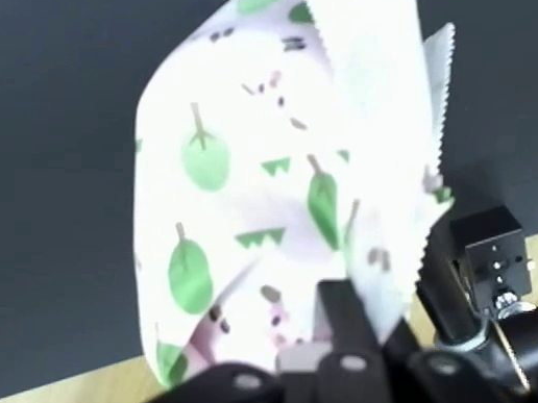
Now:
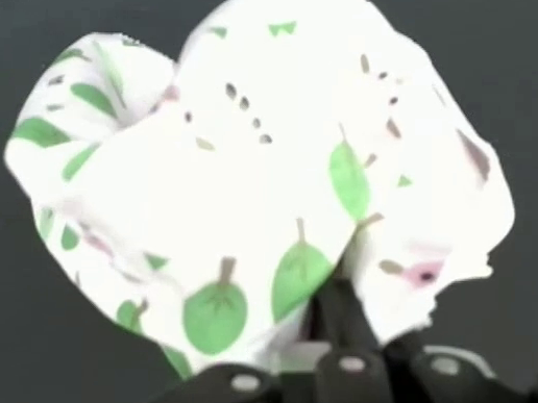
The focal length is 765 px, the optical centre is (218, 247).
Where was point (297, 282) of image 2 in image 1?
moved
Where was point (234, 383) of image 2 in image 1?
on the gripper
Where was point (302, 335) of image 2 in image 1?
moved
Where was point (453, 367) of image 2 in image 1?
on the gripper
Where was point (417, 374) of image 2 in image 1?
on the gripper
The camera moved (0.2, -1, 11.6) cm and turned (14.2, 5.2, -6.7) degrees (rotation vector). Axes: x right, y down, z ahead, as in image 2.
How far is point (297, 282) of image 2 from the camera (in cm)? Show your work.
Same point in image 1: it moved, so can't triangulate
Depth ~ 16.3 cm
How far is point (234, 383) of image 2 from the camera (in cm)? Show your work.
Same point in image 1: it moves with the camera, so can't triangulate
Depth ~ 12.0 cm
